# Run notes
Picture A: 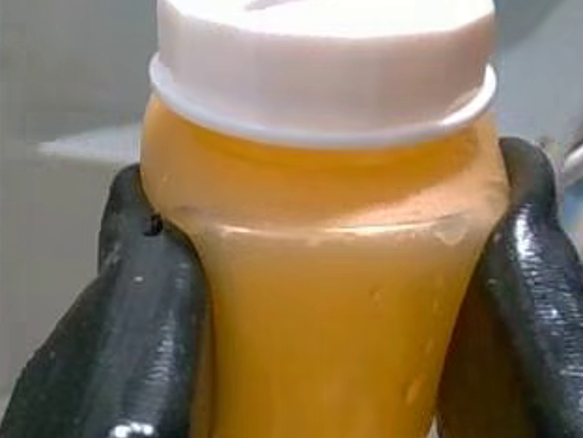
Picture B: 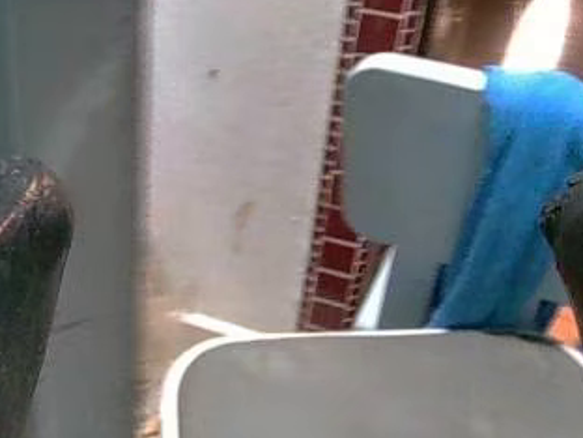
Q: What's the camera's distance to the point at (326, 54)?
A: approx. 0.829 metres
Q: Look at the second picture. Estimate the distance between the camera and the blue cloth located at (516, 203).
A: approx. 0.572 metres
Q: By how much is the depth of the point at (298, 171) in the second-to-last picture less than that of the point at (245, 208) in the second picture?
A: 0.898 metres
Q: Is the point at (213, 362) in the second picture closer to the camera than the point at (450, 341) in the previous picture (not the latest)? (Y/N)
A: N
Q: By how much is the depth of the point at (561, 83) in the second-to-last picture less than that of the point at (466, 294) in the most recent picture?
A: 0.181 metres
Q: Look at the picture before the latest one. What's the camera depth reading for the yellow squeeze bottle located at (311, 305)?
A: approx. 0.070 metres
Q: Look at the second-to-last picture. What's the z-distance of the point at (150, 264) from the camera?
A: approx. 0.067 metres
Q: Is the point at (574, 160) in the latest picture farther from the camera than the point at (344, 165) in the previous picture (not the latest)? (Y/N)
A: Y
